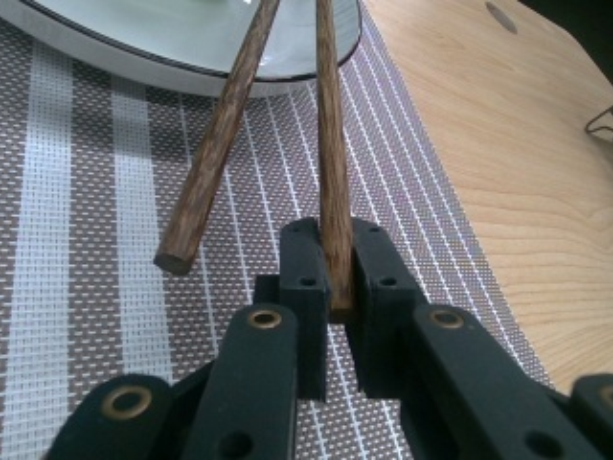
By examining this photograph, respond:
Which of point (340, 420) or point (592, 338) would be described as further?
point (592, 338)

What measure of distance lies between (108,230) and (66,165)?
22mm

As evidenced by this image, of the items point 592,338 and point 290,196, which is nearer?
point 290,196

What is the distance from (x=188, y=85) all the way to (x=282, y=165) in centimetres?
4.9

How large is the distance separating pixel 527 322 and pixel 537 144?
17.7cm

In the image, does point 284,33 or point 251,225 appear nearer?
point 251,225

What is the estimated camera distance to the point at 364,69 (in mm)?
231

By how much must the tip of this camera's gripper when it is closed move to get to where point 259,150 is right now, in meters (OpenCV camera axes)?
(-0.022, -0.037, 0.041)

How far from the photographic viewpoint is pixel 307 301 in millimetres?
72

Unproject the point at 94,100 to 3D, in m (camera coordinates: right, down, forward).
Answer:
(-0.066, -0.040, 0.126)

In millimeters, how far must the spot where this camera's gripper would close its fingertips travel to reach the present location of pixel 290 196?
44

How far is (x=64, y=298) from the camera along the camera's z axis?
0.094m

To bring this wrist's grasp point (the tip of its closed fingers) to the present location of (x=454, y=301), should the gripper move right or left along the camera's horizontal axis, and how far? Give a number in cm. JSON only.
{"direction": "right", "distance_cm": 5.6}

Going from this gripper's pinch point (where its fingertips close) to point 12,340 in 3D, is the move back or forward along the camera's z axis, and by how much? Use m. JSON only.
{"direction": "back", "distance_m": 0.029}

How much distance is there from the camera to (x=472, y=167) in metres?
0.241

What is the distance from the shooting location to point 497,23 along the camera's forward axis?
17.26 inches

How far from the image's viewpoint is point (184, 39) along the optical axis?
15.4cm

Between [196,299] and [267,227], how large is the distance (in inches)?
1.47

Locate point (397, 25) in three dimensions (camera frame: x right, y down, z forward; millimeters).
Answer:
(63, -143, 292)

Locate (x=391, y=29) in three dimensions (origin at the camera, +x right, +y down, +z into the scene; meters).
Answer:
(0.057, -0.135, 0.283)

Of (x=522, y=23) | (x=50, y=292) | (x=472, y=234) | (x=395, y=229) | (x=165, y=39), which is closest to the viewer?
(x=50, y=292)

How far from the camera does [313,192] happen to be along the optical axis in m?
0.159

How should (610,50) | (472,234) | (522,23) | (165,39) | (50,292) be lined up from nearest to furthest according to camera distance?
(50,292) < (165,39) < (472,234) < (522,23) < (610,50)

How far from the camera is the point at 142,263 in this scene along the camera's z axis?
10.9cm

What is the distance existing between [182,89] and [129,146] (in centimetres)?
2.4

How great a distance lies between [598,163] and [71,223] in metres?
0.418

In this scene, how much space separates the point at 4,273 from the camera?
0.090 m
